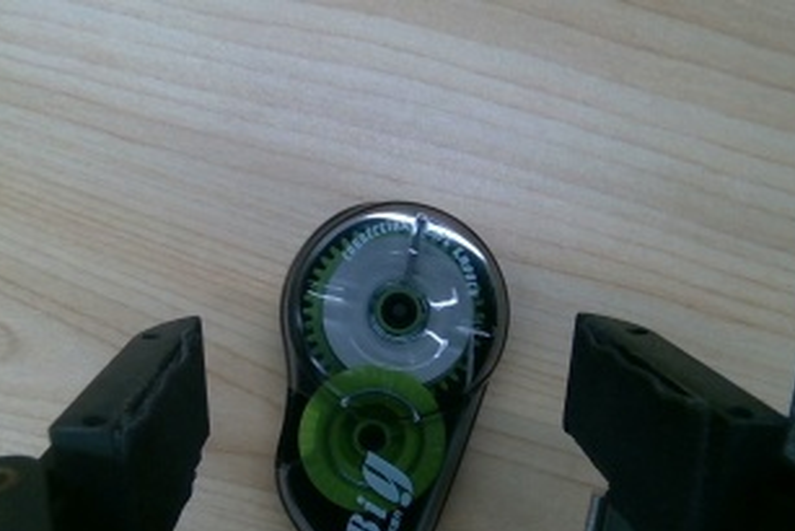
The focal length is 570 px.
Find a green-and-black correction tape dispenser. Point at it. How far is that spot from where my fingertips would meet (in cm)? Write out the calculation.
Where the fingertips would meet: at (385, 343), depth ≈ 11.2 cm
Green-and-black correction tape dispenser: at (392, 304), depth ≈ 12.1 cm
Forward = object depth − fingertip depth = 12.1 − 11.2 = 0.9 cm
Right of the fingertips ≈ 0.2 cm
Down from the fingertips ≈ -0.8 cm
Straight-line distance = √(forward² + right² + down²) = √(0.9² + 0.2² + (-0.8)²) = 1.2 cm
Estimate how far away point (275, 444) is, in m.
0.13
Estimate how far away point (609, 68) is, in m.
0.15
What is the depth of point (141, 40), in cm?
14.0
